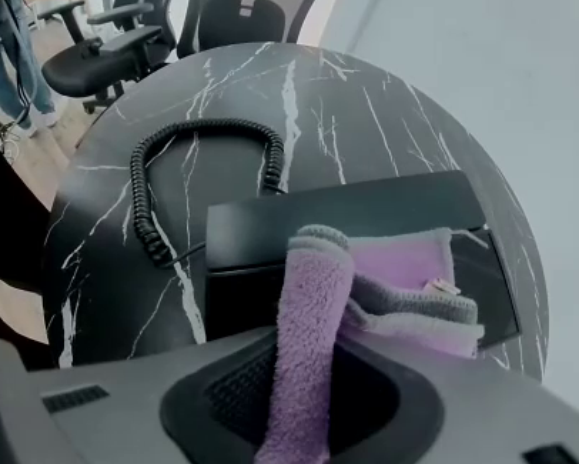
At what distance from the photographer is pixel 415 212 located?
0.404 feet

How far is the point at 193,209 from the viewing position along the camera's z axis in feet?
0.574

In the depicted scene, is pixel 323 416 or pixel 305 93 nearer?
pixel 323 416

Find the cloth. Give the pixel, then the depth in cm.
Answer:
(307, 317), 9.0 cm

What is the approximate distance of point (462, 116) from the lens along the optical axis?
52.6cm

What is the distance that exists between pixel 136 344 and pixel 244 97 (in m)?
0.284

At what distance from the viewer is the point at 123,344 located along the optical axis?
12.3cm

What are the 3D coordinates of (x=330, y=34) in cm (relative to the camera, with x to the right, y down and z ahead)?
(13.0, -68.2, 57.3)

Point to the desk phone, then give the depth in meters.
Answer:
(342, 222), 0.130 meters

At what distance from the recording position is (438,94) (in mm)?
533

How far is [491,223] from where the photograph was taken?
0.910ft

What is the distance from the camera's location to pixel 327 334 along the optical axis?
0.088 m

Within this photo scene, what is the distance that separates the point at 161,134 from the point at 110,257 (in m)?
0.123

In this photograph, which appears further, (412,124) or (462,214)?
(412,124)

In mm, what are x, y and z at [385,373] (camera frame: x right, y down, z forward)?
(31, 47, 60)

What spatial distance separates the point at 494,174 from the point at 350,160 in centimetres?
41.0

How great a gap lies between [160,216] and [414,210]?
0.191 m

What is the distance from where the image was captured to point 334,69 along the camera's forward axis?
35.0 centimetres

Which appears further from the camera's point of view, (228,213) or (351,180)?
(351,180)
